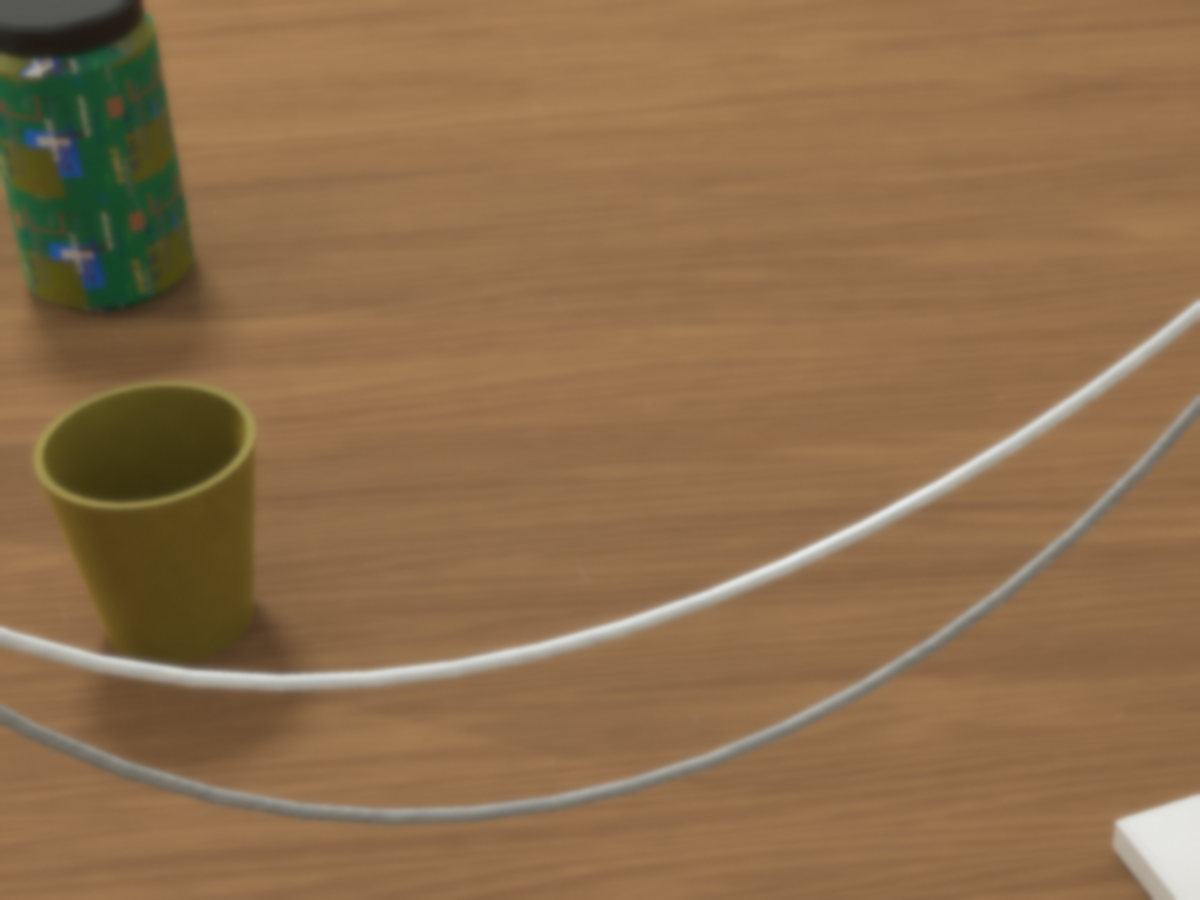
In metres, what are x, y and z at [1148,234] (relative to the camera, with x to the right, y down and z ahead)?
(0.245, -0.096, 1.014)

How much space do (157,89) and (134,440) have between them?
21.5 centimetres

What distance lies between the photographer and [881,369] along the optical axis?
3.070ft

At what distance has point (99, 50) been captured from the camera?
938mm

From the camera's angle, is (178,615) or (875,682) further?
(178,615)

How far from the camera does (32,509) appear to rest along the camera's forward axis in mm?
885

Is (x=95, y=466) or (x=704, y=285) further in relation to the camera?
(x=704, y=285)

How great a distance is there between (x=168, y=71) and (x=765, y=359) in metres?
0.42

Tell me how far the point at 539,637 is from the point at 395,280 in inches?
10.29

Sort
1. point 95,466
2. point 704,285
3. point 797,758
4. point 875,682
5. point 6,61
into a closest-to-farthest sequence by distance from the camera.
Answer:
point 875,682
point 797,758
point 95,466
point 6,61
point 704,285

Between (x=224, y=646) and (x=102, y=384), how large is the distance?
19.2 centimetres

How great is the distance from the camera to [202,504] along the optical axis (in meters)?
0.76

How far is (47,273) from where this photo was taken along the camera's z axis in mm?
992

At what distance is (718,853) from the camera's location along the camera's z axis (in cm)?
71.5

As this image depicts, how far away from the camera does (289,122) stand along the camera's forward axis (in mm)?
1147

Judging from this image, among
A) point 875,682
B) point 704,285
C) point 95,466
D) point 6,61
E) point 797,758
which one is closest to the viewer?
point 875,682

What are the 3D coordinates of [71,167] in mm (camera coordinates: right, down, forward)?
(-223, -119, 956)

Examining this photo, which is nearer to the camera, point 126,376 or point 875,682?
point 875,682

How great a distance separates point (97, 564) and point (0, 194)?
1.255ft

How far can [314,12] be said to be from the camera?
125.5cm

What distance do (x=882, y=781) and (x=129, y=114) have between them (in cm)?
44.0

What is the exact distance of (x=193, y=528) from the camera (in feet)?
2.50

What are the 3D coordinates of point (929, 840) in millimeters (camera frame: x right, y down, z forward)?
(104, 123, 715)
